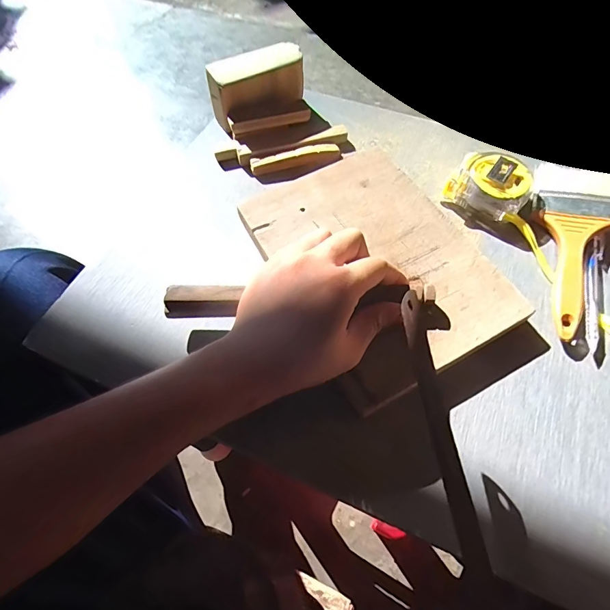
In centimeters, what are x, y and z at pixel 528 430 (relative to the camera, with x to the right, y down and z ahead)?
(15.9, 8.9, 27.2)

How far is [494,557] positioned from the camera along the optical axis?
238 millimetres

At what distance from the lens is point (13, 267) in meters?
0.36

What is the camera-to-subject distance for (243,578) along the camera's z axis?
0.32 metres

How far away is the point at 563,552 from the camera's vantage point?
0.24 metres

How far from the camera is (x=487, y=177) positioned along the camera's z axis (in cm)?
35.3

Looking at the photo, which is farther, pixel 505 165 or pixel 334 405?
pixel 505 165

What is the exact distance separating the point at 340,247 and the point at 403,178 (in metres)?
0.15

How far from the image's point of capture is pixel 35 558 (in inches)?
8.88

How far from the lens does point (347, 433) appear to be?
26.9cm

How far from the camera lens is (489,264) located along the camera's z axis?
316 mm

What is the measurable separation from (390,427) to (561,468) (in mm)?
117

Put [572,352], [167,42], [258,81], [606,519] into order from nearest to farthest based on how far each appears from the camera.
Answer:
[606,519], [572,352], [258,81], [167,42]

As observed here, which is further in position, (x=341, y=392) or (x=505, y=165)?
(x=505, y=165)

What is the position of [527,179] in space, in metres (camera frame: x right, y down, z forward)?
(0.205, -0.116, 0.353)

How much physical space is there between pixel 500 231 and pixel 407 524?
266 mm

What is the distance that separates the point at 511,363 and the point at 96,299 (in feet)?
1.13

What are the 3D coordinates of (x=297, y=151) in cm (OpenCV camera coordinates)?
(-0.8, -16.2, 40.3)

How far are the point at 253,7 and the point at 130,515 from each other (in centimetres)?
232.9

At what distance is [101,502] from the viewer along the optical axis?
239 mm

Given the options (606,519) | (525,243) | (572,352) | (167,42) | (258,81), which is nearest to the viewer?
(606,519)

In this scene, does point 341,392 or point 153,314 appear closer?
point 341,392

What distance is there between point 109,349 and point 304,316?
0.616 ft
